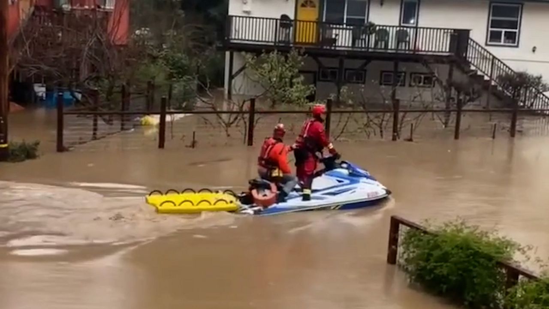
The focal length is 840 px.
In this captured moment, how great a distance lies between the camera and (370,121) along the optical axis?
2270 cm

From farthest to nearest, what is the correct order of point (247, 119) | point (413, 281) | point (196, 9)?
point (196, 9)
point (247, 119)
point (413, 281)

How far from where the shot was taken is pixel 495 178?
56.4 feet

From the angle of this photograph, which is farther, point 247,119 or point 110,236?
point 247,119

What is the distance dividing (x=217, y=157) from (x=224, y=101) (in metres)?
11.3

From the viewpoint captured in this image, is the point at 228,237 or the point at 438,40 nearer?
the point at 228,237

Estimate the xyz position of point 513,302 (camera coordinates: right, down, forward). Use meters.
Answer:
(2.17, 1.35, 7.68)

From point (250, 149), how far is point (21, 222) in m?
8.55

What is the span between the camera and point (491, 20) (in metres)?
32.6

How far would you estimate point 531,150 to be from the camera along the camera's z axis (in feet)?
71.4

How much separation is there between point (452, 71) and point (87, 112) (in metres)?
16.9

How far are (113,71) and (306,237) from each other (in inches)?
553

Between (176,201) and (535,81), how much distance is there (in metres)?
22.2

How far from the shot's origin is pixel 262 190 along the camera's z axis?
12.3 metres

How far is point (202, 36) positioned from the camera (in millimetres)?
38844

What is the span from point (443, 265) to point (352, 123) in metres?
14.8

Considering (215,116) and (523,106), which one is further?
(523,106)

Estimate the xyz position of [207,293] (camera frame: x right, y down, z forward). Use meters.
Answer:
(-0.68, 1.41, 8.55)

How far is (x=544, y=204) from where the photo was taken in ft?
48.0

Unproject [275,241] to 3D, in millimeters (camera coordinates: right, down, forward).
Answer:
(8, 1132, 10930)

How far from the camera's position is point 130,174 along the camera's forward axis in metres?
15.3

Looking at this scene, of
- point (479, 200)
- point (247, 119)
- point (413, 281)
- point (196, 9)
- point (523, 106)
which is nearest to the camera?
point (413, 281)

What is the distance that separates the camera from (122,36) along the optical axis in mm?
28328
